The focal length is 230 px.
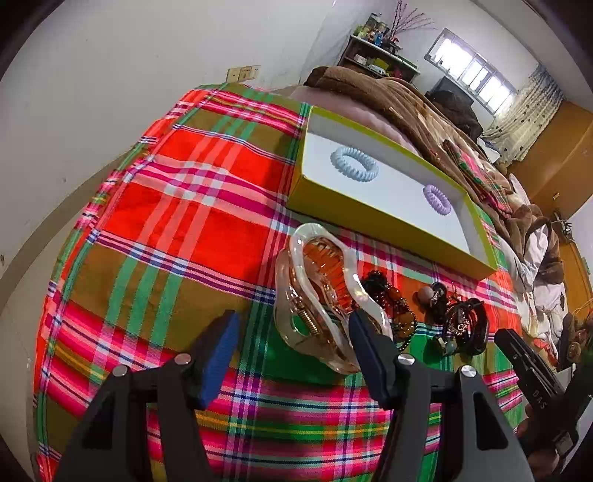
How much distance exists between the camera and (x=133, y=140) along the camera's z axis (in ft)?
2.09

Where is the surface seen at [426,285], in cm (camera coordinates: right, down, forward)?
(12.5, 2.8, 18.8)

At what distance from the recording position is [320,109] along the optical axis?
22.9 centimetres

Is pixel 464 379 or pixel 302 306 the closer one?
pixel 464 379

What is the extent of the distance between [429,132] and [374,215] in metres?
0.65

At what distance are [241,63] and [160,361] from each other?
1243mm

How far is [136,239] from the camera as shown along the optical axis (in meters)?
0.12

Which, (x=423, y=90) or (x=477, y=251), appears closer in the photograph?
(x=477, y=251)

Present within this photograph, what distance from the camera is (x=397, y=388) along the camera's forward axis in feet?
0.21

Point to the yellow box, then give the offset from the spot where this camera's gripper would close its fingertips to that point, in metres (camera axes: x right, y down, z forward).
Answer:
[374, 223], offset (0.065, -0.060, 0.040)

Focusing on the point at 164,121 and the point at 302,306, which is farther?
the point at 164,121

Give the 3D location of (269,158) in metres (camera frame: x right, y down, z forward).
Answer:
(-0.022, -0.090, 0.198)

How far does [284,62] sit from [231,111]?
1.34 meters

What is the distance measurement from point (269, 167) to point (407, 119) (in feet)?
1.58

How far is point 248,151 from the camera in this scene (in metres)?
0.19

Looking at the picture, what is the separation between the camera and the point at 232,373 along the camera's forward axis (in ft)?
0.35

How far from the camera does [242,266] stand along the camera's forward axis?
0.454 feet

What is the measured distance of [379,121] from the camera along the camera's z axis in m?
0.41
